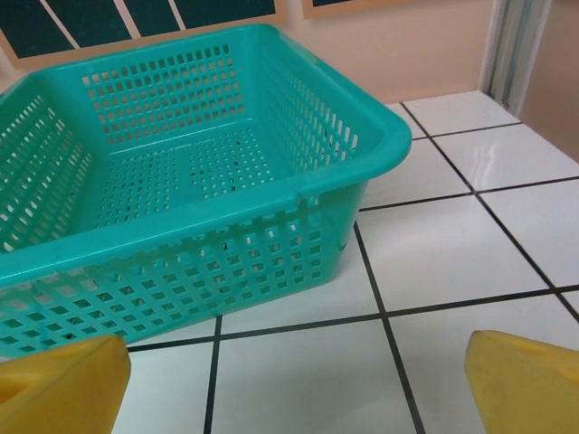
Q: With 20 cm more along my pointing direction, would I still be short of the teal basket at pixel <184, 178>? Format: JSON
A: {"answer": true}
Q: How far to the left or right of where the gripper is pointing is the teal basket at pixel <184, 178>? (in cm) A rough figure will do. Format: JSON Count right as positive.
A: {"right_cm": -11}
